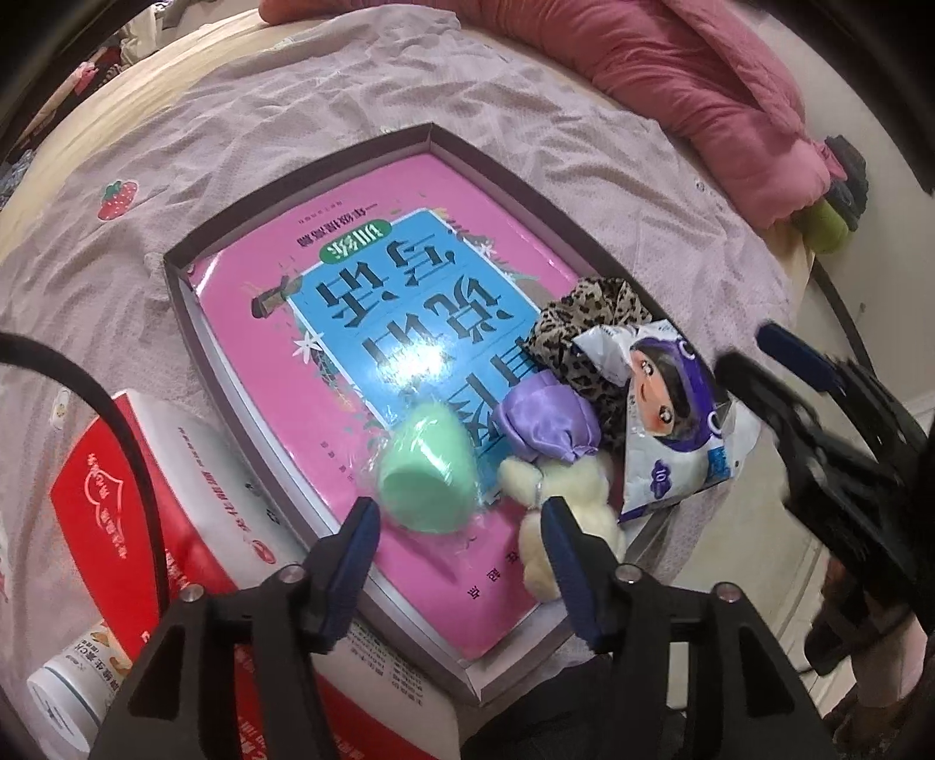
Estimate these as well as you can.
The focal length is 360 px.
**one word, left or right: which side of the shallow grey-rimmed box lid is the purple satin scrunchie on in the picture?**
right

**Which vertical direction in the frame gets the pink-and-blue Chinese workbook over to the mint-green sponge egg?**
down

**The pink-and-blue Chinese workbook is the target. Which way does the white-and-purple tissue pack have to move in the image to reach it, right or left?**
left

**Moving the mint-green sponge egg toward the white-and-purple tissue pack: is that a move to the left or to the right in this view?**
right

